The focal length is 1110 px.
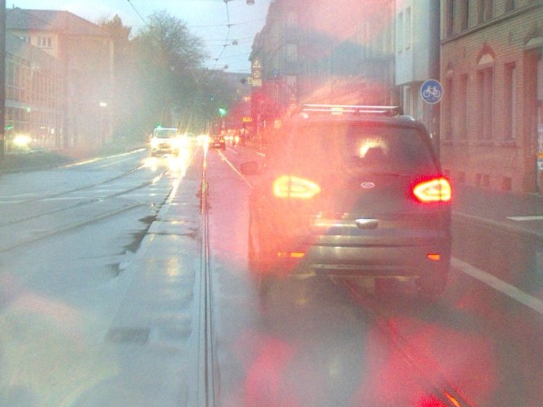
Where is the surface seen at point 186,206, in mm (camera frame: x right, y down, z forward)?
(-731, 29, 9570)

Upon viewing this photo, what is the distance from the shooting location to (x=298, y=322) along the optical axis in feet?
31.1

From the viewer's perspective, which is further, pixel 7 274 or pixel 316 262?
pixel 7 274

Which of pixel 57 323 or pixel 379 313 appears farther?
pixel 379 313

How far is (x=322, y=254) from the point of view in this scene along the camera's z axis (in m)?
9.60

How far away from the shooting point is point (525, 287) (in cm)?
1159

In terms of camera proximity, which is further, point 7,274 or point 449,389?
point 7,274

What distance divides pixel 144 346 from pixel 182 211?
1.66 meters

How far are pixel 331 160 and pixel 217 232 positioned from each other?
3.76ft

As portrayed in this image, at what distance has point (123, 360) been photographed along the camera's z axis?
25.2 feet

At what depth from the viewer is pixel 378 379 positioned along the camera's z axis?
9534mm

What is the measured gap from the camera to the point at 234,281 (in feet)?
31.2

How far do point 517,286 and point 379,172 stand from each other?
2741mm

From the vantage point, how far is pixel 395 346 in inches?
382

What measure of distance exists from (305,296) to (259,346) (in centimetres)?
57

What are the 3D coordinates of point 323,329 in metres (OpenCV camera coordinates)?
(0.44, 1.02, 9.55)

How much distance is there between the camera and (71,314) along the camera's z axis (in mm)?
9436

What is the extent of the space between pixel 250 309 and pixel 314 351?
65 centimetres

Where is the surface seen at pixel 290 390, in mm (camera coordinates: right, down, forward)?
(162, 1504, 9504)

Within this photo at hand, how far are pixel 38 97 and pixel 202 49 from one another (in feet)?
42.7

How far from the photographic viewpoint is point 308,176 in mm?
9630

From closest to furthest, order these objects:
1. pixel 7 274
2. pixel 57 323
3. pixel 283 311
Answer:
pixel 57 323
pixel 283 311
pixel 7 274

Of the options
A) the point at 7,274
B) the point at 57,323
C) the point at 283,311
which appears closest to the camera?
the point at 57,323
